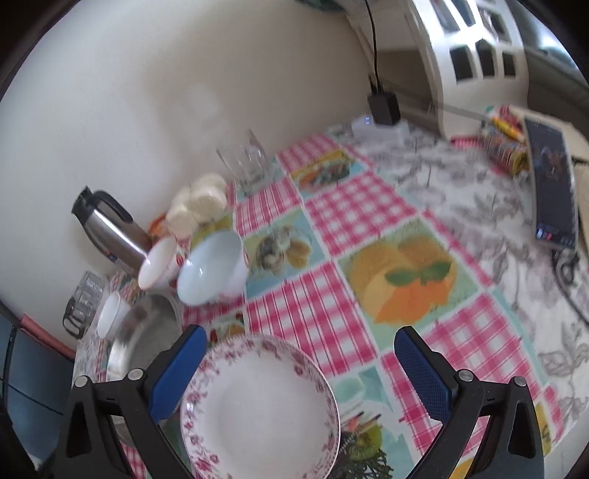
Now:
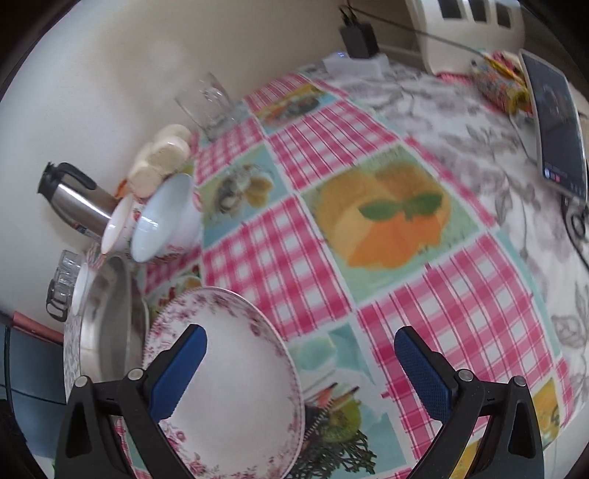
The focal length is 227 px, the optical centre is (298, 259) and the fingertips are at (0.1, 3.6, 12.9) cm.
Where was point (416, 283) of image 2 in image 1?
[427, 334]
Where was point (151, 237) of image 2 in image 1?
[196, 282]
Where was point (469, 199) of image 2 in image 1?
[472, 265]
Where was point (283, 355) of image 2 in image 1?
[324, 390]
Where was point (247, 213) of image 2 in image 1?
[289, 272]
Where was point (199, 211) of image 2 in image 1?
[247, 267]
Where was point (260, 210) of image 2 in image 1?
[300, 271]
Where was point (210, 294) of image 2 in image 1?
[260, 340]
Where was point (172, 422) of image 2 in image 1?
[206, 446]
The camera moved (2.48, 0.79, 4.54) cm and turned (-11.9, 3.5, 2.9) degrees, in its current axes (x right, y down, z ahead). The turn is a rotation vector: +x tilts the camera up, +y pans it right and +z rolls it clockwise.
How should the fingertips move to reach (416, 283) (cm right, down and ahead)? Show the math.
In image 1: (427, 334)
Lens distortion: too large to triangulate
Estimated depth ≈ 14.0 cm
Right of the camera ≈ 8.1 cm
Down from the camera ≈ 1.6 cm
Offset = (right, down, depth) − fingertips = (8.1, 1.6, 14.0) − (0.1, 3.6, 12.9) = (8.0, -2.0, 1.1) cm
Between the fingers? no
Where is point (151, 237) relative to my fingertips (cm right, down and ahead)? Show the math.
In image 1: (196, 282)
Lens distortion: too large to triangulate
Estimated depth ≈ 24.5 cm
Right of the camera ≈ -18.8 cm
Down from the camera ≈ -2.8 cm
Offset = (right, down, depth) − fingertips = (-18.8, -2.8, 24.5) − (0.1, 3.6, 12.9) = (-18.9, -6.4, 11.6) cm
Between the fingers? no
